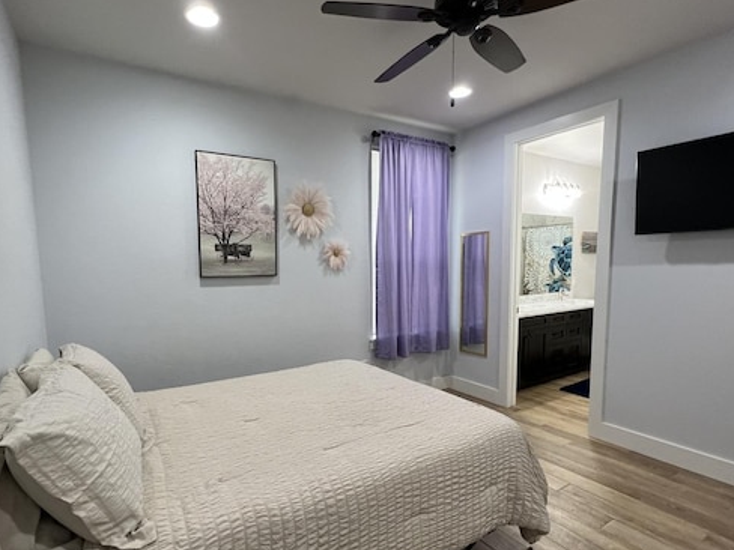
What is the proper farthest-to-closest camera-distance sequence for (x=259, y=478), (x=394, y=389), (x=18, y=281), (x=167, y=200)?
(x=167, y=200)
(x=394, y=389)
(x=18, y=281)
(x=259, y=478)

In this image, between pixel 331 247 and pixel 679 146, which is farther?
pixel 331 247

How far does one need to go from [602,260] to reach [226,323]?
2846mm

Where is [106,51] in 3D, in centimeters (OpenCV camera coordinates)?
(-161, -136, 232)

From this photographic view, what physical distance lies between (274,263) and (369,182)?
1.20 m

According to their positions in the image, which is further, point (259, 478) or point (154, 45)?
point (154, 45)

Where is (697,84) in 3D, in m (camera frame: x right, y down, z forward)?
(1.99, -1.14, 2.68)

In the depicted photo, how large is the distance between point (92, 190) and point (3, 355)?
1.40 meters

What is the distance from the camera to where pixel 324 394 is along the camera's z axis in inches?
82.9

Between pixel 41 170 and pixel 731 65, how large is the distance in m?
4.10

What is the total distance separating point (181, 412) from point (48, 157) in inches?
69.8

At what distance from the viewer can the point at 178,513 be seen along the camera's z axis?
1.04 metres

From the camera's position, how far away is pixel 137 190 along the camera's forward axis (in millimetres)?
2483

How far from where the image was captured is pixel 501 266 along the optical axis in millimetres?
3758

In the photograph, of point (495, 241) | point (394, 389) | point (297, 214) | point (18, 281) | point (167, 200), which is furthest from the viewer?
point (495, 241)

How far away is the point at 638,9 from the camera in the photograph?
2.28 m

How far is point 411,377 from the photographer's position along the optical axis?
3.91m

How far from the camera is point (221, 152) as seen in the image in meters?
2.80

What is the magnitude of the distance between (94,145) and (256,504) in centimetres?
241

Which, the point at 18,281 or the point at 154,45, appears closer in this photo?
the point at 18,281

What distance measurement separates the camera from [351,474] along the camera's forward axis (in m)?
1.30

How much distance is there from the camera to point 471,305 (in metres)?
4.04

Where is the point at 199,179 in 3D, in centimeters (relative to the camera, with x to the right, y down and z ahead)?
(-121, -67, 269)
